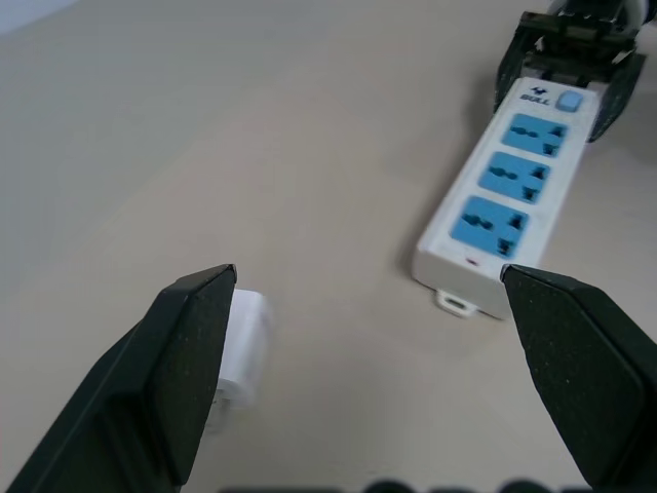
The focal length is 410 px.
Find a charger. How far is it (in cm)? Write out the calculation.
Location: (243, 349)
Opposite edges: (231, 411), (256, 292)
Span in pixels = √((256 - 231)² + (411 - 292)²) = 122 px
Actual span ≈ 5.7 cm
Depth = focal length · actual span / span in pixels = 410 · 5.7 / 122 = 19.2 cm
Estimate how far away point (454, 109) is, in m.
0.330
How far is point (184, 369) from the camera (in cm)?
6.9
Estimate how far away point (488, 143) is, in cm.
24.8
